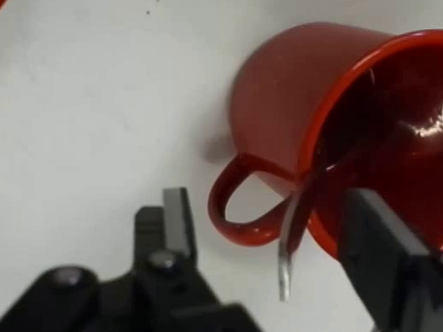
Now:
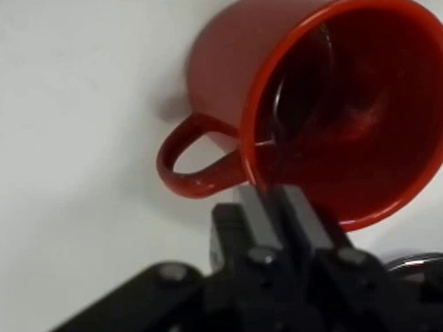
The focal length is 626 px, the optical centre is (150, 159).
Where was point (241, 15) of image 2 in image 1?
[278, 53]
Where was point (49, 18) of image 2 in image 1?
[82, 59]
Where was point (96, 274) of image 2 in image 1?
hidden
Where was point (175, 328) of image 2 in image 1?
on the gripper
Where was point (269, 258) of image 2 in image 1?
on the gripper
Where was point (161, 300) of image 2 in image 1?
on the gripper
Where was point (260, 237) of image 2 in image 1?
on the gripper
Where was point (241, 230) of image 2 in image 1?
on the gripper
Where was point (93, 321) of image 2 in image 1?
on the gripper
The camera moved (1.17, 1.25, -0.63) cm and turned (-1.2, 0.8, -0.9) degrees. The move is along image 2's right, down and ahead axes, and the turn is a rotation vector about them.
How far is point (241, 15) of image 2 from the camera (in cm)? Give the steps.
Match in image 1: (278, 53)
Lens distortion: small
With the camera's turn undone = (278, 53) rotated by (1.2, -0.8, 0.9) degrees = (271, 42)
Disparity in x = 271 - 241 = 30 px
Pixels from centre = 271 - 150 = 121 px
Depth = (focal length * move right - pixels from centre * move ahead) / disparity = (626 * 1.17 - 121 * (-0.63)) / 30 = (732.42 - (-76.23)) / 30 = 808.65 / 30 = 27.0 cm
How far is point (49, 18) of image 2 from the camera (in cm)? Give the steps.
Match in image 1: (82, 59)
Lens distortion: small
With the camera's turn undone = (82, 59) rotated by (1.2, -0.8, 0.9) degrees = (75, 44)
Disparity in x = 75 - 49 = 26 px
Pixels from centre = 75 - 150 = -75 px
Depth = (focal length * move right - pixels from centre * move ahead) / disparity = (626 * 1.17 - (-75) * (-0.63)) / 26 = (732.42 - 47.25) / 26 = 685.17 / 26 = 26.4 cm
